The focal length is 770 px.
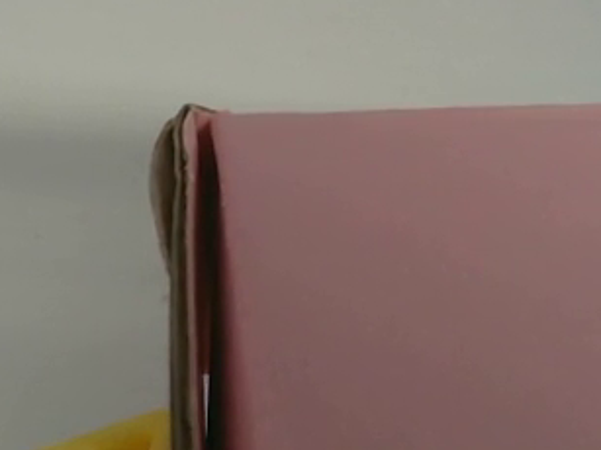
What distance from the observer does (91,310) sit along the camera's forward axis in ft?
0.947

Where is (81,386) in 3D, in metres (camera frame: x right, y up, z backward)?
(-0.078, -0.057, -0.270)

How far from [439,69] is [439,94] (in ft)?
0.073

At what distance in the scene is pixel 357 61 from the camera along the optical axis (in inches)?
16.85

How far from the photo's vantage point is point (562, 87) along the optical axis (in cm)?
47.2

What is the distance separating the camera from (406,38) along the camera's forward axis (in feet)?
1.495

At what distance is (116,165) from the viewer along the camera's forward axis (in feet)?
1.093

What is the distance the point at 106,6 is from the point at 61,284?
0.569 ft

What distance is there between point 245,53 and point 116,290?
0.541 ft

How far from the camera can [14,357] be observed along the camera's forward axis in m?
0.268

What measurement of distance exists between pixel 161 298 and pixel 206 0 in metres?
0.197

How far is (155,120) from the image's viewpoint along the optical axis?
357mm

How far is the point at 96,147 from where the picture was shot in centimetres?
33.6

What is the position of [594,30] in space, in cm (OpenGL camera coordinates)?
(19.6, 13.1, -52.4)

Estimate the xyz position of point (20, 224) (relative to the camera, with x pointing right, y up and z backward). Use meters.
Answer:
(-0.113, 0.000, -0.300)

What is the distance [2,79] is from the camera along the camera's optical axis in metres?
0.343
